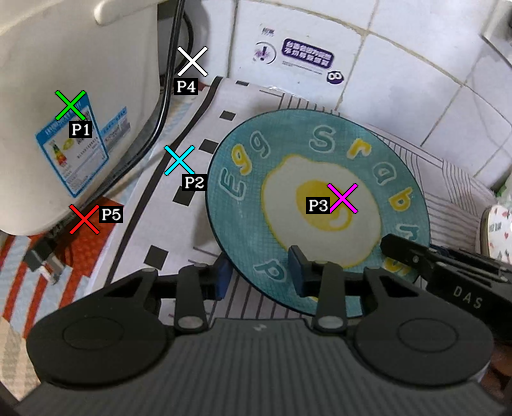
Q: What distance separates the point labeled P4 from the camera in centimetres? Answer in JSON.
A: {"estimate_cm": 27.7}
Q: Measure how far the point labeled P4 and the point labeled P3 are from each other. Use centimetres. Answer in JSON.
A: {"estimate_cm": 25.9}
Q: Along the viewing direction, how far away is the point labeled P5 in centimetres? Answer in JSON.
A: {"estimate_cm": 16.6}
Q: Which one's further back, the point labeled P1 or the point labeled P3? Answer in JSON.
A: {"estimate": "point labeled P3"}
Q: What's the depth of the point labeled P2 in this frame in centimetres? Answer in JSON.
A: {"estimate_cm": 20.9}
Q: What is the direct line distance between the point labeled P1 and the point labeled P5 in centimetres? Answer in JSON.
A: {"estimate_cm": 10.5}
